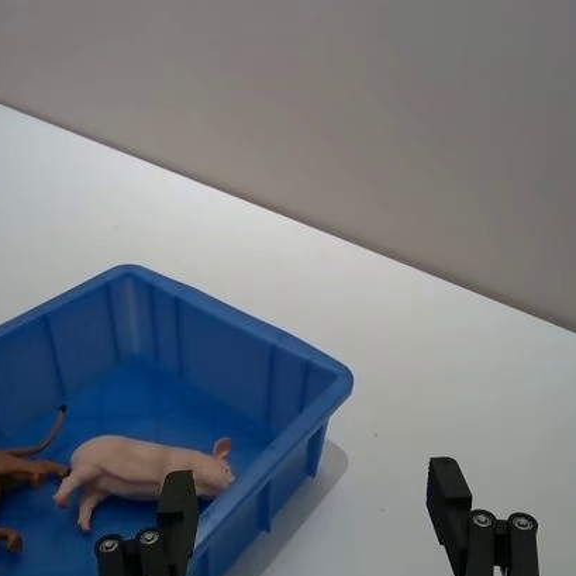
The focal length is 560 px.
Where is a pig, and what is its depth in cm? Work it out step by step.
Position in the image: (127, 468)
Edge pixels: (55, 494), (229, 446)
Size in pixels = √((229 - 55)² + (494 - 446)²) = 180 px
Actual size ≈ 9.2 cm
Depth = focal length × actual size / size in pixels = 560 × 9.2 / 180 = 28.6 cm
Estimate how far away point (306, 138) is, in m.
0.550
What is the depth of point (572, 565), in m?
0.306
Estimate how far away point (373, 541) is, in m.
0.303
